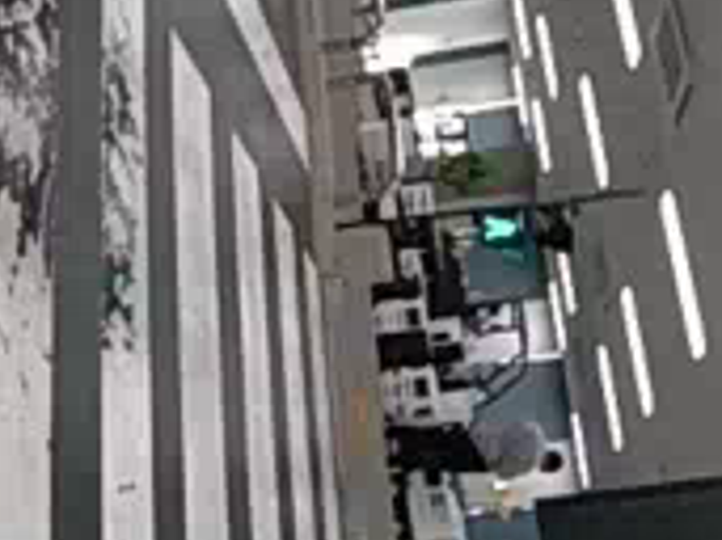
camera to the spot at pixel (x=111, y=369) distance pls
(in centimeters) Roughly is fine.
Maybe 278 centimeters.
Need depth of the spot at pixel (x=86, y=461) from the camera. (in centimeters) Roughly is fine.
It's 250 centimeters away.
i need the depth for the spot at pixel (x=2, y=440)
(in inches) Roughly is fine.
The camera is 81 inches from the spot at pixel (x=2, y=440).
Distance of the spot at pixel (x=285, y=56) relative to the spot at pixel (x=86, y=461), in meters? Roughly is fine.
Roughly 4.85 meters in a straight line.
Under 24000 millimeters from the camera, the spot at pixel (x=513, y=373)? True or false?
true
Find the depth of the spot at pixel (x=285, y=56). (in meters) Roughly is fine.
Roughly 6.85 meters.
